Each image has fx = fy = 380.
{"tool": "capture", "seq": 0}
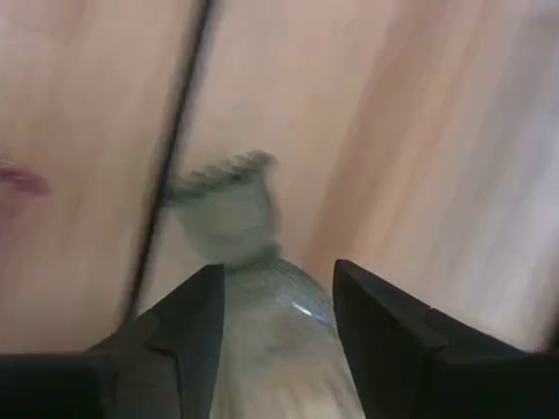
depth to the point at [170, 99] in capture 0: 124 mm.
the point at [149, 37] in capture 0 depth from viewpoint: 116 mm.
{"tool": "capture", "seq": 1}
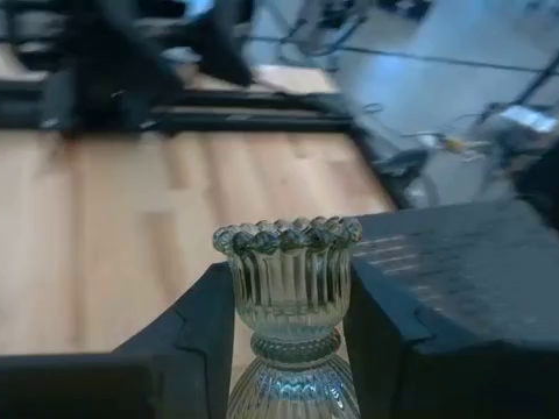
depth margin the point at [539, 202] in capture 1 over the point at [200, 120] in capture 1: 1405 mm.
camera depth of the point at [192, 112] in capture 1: 498 mm.
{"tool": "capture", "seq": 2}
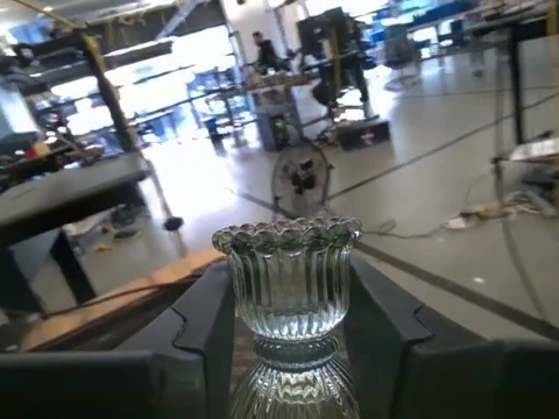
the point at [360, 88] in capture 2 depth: 4319 mm.
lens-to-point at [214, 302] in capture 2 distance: 76 mm.
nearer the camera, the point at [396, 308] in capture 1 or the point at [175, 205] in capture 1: The point at [396, 308] in capture 1.
